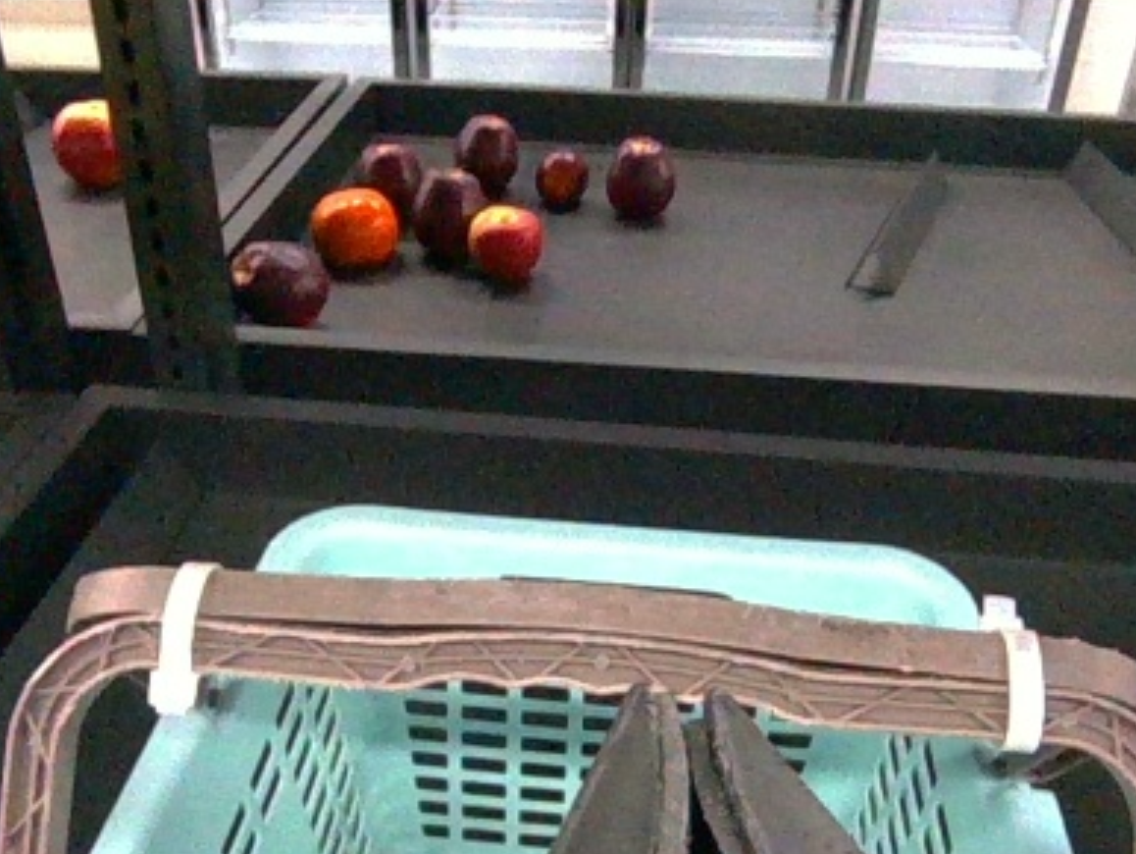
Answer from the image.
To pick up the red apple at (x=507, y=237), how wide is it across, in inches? 2.9 in.
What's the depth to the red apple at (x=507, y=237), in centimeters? 115.3 cm.
